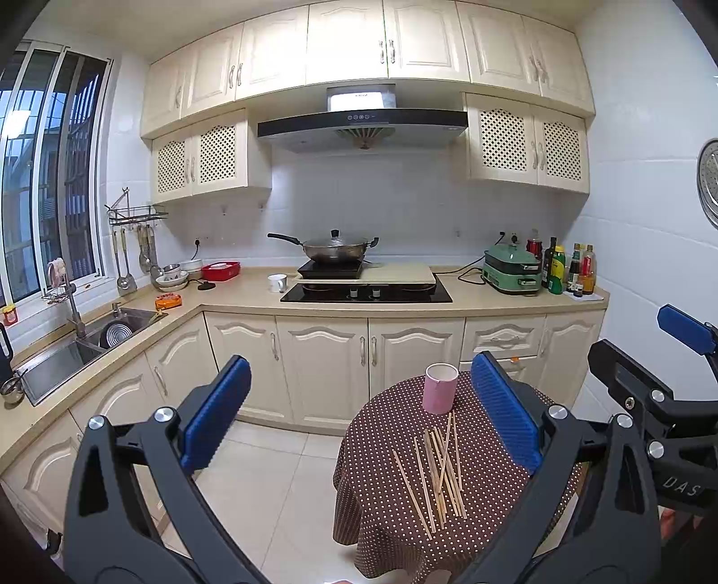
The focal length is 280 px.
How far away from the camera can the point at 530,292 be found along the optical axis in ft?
3.92

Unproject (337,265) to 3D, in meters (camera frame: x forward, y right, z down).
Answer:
(1.290, -0.098, -0.122)

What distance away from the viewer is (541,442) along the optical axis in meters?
0.06

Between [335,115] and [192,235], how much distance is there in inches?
53.45

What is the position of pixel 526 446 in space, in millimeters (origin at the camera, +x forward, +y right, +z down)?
(67, 53, 50)

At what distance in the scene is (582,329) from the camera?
104.0cm

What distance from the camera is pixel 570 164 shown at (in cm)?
103.6

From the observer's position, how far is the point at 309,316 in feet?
3.75

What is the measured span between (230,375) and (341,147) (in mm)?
1564

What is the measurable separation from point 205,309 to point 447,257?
1355mm

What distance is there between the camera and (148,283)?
1.35 m

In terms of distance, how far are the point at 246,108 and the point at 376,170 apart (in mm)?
818

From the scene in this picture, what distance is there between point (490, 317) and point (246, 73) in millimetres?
1618

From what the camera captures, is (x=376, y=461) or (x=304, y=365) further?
(x=304, y=365)

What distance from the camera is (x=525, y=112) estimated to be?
983mm

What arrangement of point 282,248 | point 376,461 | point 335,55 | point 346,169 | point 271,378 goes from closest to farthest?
point 376,461 → point 335,55 → point 271,378 → point 346,169 → point 282,248

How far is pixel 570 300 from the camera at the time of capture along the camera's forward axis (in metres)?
1.06

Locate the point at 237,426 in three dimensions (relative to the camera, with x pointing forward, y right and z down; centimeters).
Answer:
(138.0, -70.8, 79.8)

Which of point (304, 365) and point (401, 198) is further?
point (401, 198)

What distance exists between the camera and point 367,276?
1266 mm

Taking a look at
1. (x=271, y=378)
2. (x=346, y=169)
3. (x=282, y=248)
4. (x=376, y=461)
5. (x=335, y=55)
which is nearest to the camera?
(x=376, y=461)

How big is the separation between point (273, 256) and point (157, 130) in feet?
3.71

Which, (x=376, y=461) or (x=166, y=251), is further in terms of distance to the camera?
(x=166, y=251)
